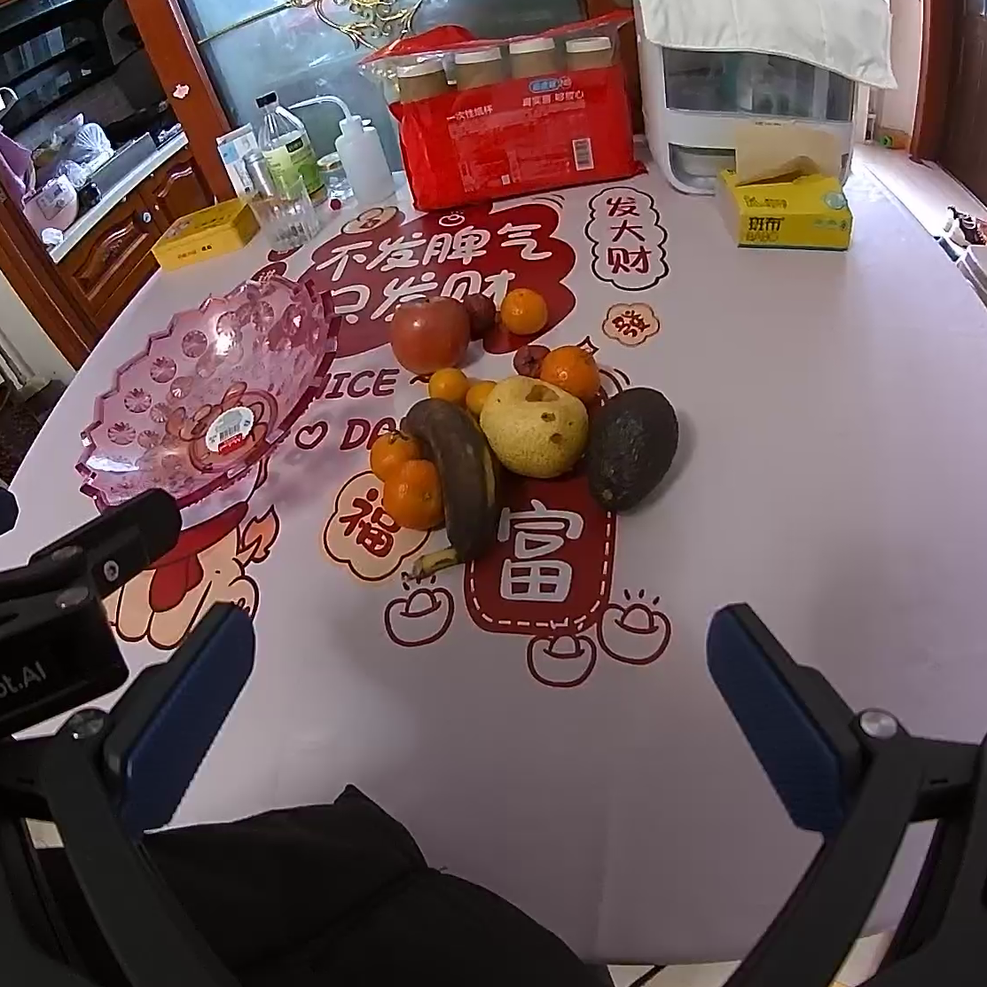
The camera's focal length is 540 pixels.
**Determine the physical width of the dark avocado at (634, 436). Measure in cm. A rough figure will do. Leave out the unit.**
6

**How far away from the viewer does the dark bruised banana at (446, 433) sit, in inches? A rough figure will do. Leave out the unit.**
14

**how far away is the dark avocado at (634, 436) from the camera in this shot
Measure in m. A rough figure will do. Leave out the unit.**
0.32

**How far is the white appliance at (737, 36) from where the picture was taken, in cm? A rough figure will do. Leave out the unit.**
38

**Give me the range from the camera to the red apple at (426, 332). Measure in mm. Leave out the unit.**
422

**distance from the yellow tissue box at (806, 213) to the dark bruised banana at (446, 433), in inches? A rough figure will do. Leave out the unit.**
17

